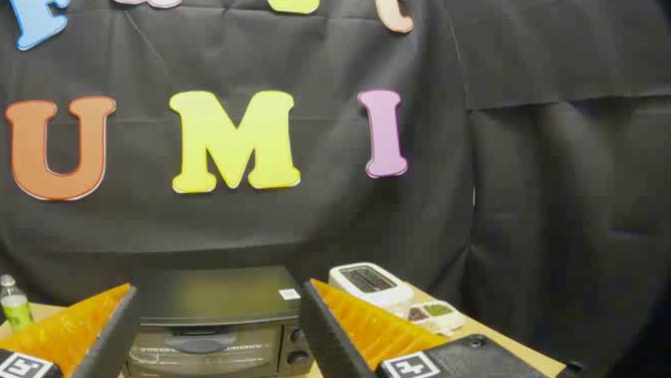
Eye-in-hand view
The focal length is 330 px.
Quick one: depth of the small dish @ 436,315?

About 73.4 centimeters

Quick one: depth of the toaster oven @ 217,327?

About 41.4 centimeters

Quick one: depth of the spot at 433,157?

About 112.6 centimeters

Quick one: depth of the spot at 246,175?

About 84.0 centimeters

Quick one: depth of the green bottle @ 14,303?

About 34.6 centimeters

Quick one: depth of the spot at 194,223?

About 76.3 centimeters

